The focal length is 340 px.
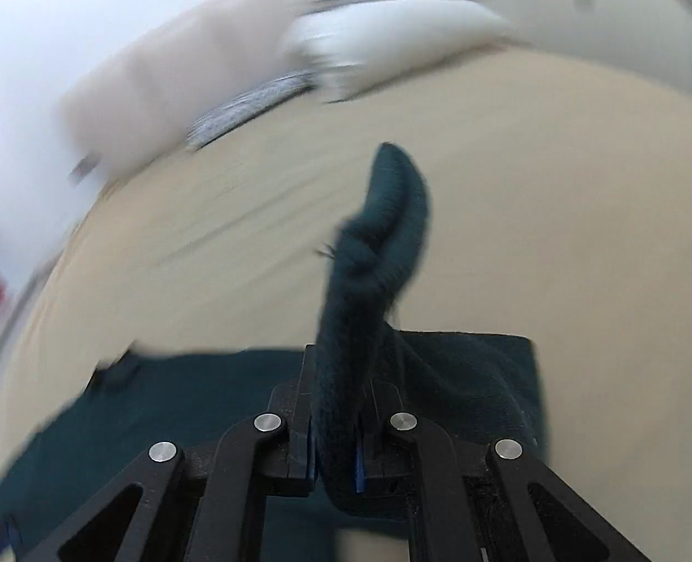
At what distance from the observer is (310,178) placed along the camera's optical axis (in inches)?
24.19

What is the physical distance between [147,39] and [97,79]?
312mm

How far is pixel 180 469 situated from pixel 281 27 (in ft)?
5.976

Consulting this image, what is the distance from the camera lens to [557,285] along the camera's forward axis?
10.62 inches

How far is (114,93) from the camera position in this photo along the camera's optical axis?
3.841ft

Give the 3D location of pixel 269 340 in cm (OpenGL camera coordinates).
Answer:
(-7.9, -6.2, -34.4)

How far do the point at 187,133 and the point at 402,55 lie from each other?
1.086 m

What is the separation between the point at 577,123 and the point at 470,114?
0.218 m

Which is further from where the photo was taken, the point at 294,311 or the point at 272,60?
the point at 272,60

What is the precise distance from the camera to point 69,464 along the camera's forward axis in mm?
272

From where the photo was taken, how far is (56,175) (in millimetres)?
1328

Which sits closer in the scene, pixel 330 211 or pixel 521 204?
pixel 521 204

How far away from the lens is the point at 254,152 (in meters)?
0.905

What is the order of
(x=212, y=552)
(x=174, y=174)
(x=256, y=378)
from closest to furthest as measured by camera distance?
(x=212, y=552), (x=256, y=378), (x=174, y=174)

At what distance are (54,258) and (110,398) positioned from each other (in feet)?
5.948

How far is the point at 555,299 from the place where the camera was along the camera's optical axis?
10.27 inches

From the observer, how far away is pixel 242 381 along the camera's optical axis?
0.300 metres

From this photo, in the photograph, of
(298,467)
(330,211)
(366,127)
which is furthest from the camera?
(366,127)

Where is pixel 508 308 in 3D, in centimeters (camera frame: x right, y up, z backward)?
(14.3, -2.4, -27.5)

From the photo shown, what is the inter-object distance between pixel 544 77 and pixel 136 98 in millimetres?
1649

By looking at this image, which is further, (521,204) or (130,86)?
(130,86)

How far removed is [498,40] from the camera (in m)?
0.972

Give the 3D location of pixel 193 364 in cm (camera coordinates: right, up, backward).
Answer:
(-16.4, -9.1, -33.7)
